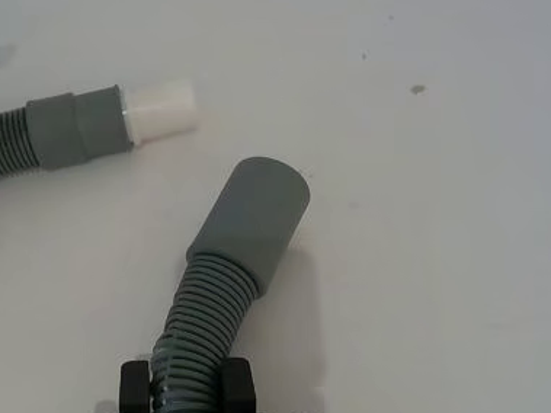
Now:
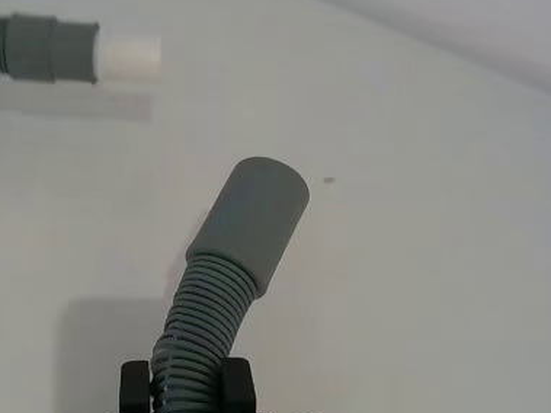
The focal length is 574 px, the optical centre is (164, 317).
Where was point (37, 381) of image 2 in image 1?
[79, 387]
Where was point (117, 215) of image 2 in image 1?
[147, 185]
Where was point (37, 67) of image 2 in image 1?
moved
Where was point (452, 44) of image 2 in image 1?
out of view
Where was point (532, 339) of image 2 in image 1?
out of view
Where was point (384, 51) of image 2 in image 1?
out of view
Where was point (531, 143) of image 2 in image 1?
out of view
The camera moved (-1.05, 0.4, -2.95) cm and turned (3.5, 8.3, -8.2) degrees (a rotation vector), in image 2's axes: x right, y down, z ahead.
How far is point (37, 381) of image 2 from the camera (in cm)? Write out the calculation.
Same point in image 1: (79, 387)
Lens distortion: small
Corrected for the turn = (79, 387) rotated by (-3.5, -8.3, 8.2) degrees = (-22, 406)
Disparity in x = -22 - 37 = -59 px
Pixels from centre = -22 - 164 = -186 px
Depth = (focal length * move right - pixels from centre * move ahead) / disparity = (574 * (-1.05) - (-186) * (-2.95)) / (-59) = (-602.7 - 548.7) / (-59) = -1151.4 / (-59) = 19.5 cm
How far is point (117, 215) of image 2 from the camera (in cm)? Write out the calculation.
Same point in image 1: (147, 185)
Lens distortion: small
Corrected for the turn = (147, 185) rotated by (-3.5, -8.3, 8.2) degrees = (80, 213)
Disparity in x = 80 - 117 = -37 px
Pixels from centre = 80 - 164 = -84 px
Depth = (focal length * move right - pixels from centre * move ahead) / disparity = (574 * (-1.05) - (-84) * (-2.95)) / (-37) = (-602.7 - 247.8) / (-37) = -850.5 / (-37) = 23.0 cm
